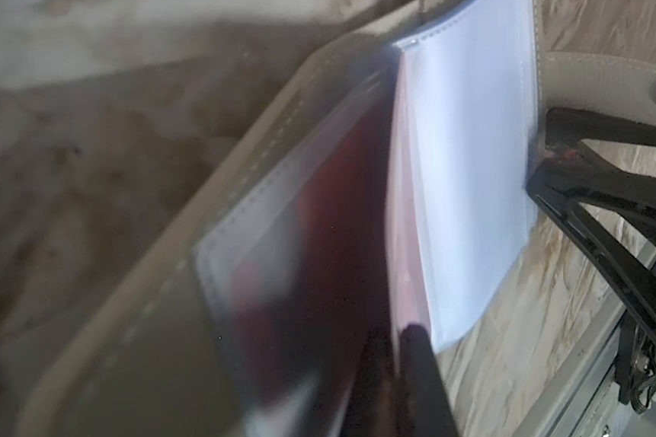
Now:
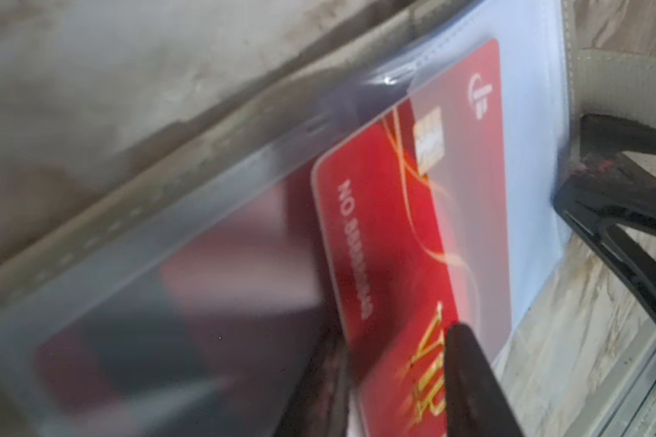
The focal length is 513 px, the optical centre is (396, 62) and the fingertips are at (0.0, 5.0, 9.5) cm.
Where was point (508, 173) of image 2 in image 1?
[488, 158]
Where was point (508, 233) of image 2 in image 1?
[484, 215]
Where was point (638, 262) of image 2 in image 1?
[598, 236]
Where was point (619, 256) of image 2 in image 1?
[582, 232]
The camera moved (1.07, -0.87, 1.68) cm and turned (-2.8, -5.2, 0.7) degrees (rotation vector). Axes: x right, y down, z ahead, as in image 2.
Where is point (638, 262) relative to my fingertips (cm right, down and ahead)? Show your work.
Match in image 1: (598, 236)
Lens distortion: small
Without the rotation = (598, 236) rotated by (2.8, 5.2, -0.7) degrees = (652, 212)
Shift in y = 212 - 262 = -50 px
Pixels from centre = 212 - 62 = 150 px
Depth = (focal length * move down - pixels from centre * move ahead) / shift = (513 * (-0.87) - 150 * 1.68) / (-50) = (-446.31 - 252) / (-50) = -698.31 / (-50) = 14.0 cm
Right of the camera: about 6.6 cm
Down from the camera: about 5.1 cm
Offset = (right, down, depth) - fingertips = (6.6, 5.1, 14.0) - (0.0, 5.0, 9.5) = (6.6, 0.1, 4.5) cm
Would the fingertips close on that exact spot? no
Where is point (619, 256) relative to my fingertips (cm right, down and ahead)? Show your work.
Match in image 1: (582, 232)
Lens distortion: small
Without the rotation = (582, 232) rotated by (2.8, 5.2, -0.7) degrees = (635, 208)
Shift in y = 208 - 256 = -48 px
Pixels from centre = 208 - 62 = 146 px
Depth = (focal length * move down - pixels from centre * move ahead) / shift = (513 * (-0.87) - 146 * 1.68) / (-48) = (-446.31 - 245.28) / (-48) = -691.59 / (-48) = 14.4 cm
Right of the camera: about 6.3 cm
Down from the camera: about 5.1 cm
Offset = (right, down, depth) - fingertips = (6.3, 5.1, 14.4) - (0.0, 5.0, 9.5) = (6.3, 0.1, 4.9) cm
Would the fingertips close on that exact spot? no
